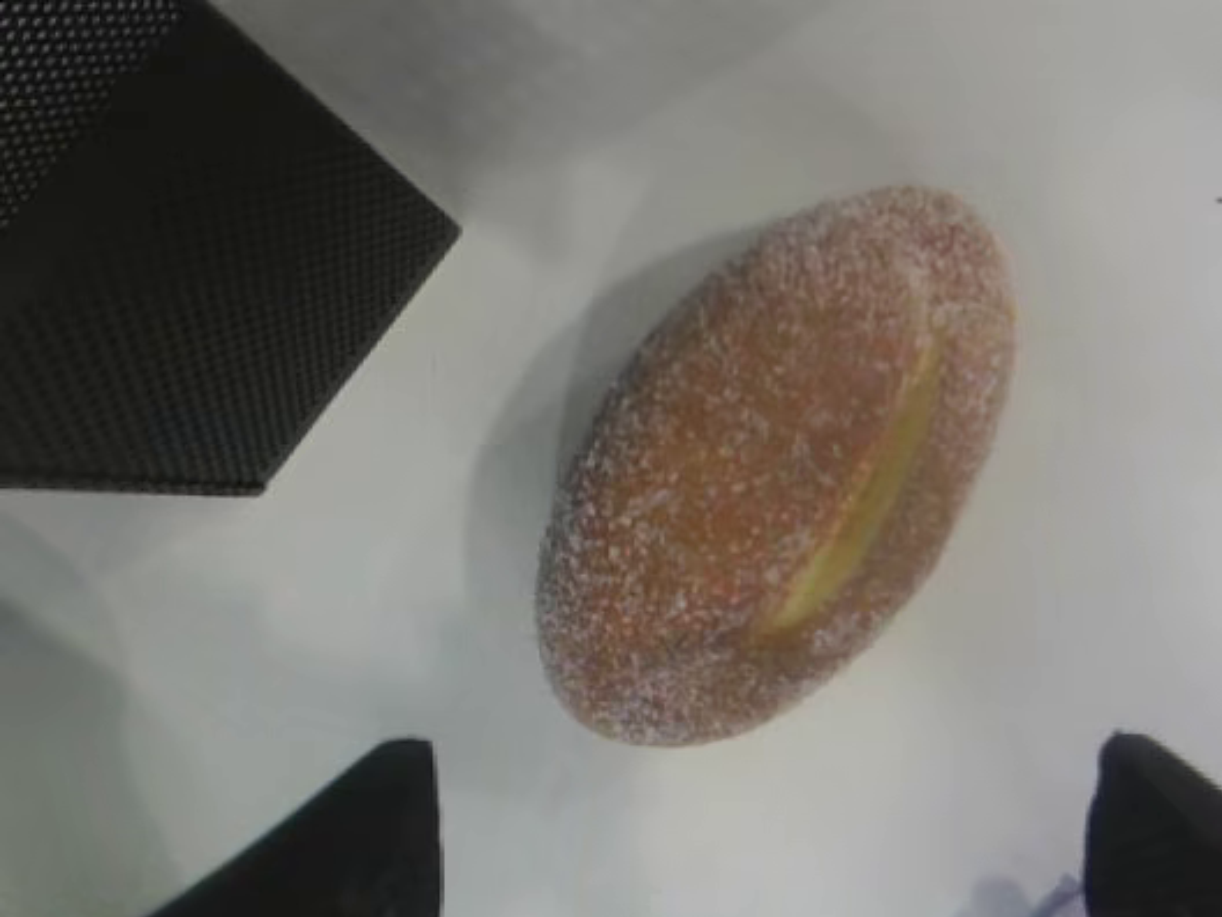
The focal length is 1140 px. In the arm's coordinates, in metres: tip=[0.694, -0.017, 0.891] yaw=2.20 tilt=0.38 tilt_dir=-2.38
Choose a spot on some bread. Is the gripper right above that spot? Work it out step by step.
Bread: pixel (764, 492)
Spot straight below the gripper: (780, 716)
Gap right in the picture ≈ -0.002 m
Gap up in the picture ≈ 0.036 m
Picture right, in the arm's axes = (cos(yaw), sin(yaw)) = (cos(2.20), sin(2.20)) = (-0.589, 0.808)
Picture up, in the arm's axes = (-sin(yaw), cos(yaw)) = (-0.808, -0.589)
Move = gap right × picture right + gap up × picture up = -0.002 × (-0.589, 0.808) + 0.036 × (-0.808, -0.589) = (-0.028, -0.023) m
Target = tip + move = (0.694, -0.017) + (-0.028, -0.023) = (0.666, -0.040) m
Distance to move = √((-0.028)² + (-0.023)²) = 0.036 m
Lined up (within 0.02 m)? 0.036 ≥ 0.02, so no
